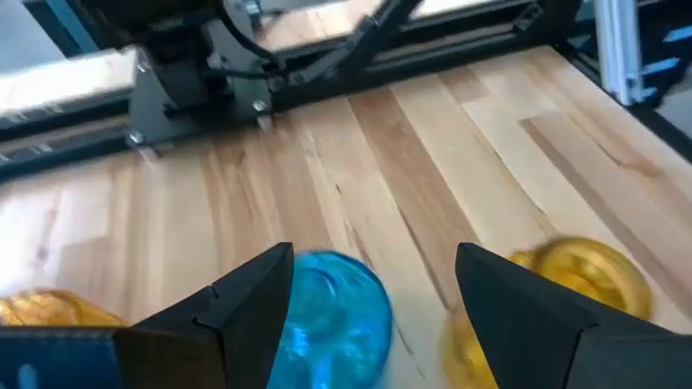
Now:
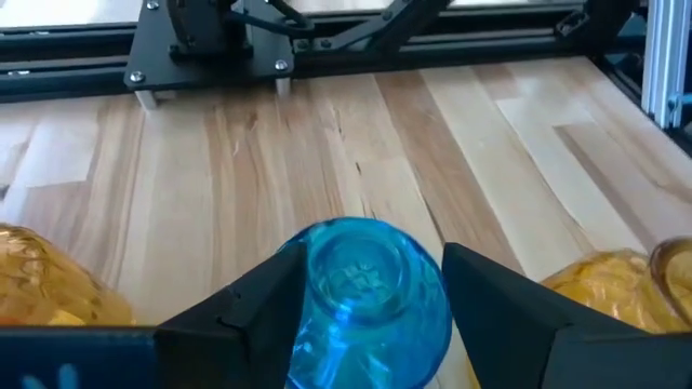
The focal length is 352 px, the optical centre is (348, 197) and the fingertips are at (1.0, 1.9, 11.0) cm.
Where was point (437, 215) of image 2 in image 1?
[411, 223]
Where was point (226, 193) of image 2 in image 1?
[225, 230]
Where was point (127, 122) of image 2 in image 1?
[134, 176]
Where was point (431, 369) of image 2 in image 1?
[375, 370]
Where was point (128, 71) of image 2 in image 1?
[129, 134]
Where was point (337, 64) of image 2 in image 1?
[311, 93]
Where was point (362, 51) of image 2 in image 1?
[332, 78]
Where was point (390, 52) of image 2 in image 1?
[358, 74]
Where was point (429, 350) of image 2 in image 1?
[370, 356]
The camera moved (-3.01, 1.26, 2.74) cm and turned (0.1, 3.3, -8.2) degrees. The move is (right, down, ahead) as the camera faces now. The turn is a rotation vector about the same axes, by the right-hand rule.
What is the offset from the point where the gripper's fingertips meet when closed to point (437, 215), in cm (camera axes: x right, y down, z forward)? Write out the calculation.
In image 1: (411, 223)
Lens distortion: small
Without the rotation = (411, 223) rotated by (-0.1, -3.3, 8.2) degrees = (386, 231)
Shift in x = 386 - 437 = -51 px
Pixels from centre = 386 - 348 = 38 px
Depth = (focal length * move right - pixels from centre * move ahead) / shift = (352 * (-3.01) - 38 * 2.74) / (-51) = (-1059.52 - 104.12) / (-51) = -1163.64 / (-51) = 22.8 cm
Right of the camera = (x - centre x) * depth / focal length = (437 - 348) * 22.8 / 352 = 5.8 cm
Down from the camera = (y - centre y) * depth / focal length = (215 - 197) * 22.8 / 352 = 1.2 cm
From the fingertips = (right, down, depth) - fingertips = (5.8, 1.2, 22.8) - (1.0, 1.9, 11.0) = (4.8, -0.7, 11.8) cm
Between the fingers? no
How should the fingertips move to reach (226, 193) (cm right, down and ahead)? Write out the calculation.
In image 1: (225, 230)
Lens distortion: small
Without the rotation = (225, 230) rotated by (-0.1, -3.3, 8.2) degrees = (198, 212)
Shift in x = 198 - 226 = -28 px
Pixels from centre = 198 - 348 = -150 px
Depth = (focal length * move right - pixels from centre * move ahead) / shift = (352 * (-3.01) - (-150) * 2.74) / (-28) = (-1059.52 - (-411)) / (-28) = -648.52 / (-28) = 23.2 cm
Right of the camera = (x - centre x) * depth / focal length = (226 - 348) * 23.2 / 352 = -8.0 cm
Down from the camera = (y - centre y) * depth / focal length = (193 - 197) * 23.2 / 352 = -0.3 cm
From the fingertips = (right, down, depth) - fingertips = (-8.0, -0.3, 23.2) - (1.0, 1.9, 11.0) = (-9.0, -2.2, 12.2) cm
Between the fingers? no
